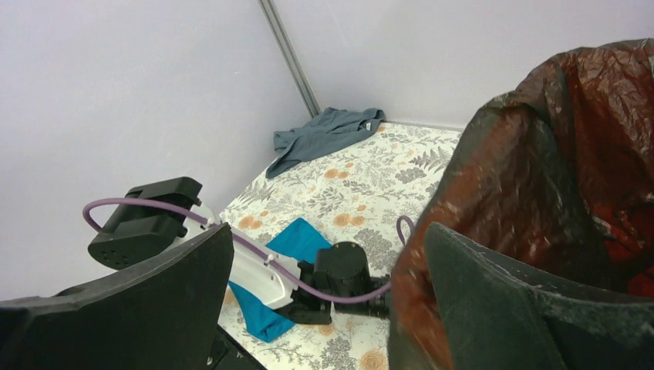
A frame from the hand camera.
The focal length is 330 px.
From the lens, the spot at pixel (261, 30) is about 979 mm away.
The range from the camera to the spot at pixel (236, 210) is 947 mm.
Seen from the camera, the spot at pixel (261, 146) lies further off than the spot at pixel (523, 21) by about 452 mm.
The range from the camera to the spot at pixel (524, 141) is 250 mm.
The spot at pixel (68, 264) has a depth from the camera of 756 mm.
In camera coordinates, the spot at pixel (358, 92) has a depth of 1024 mm.
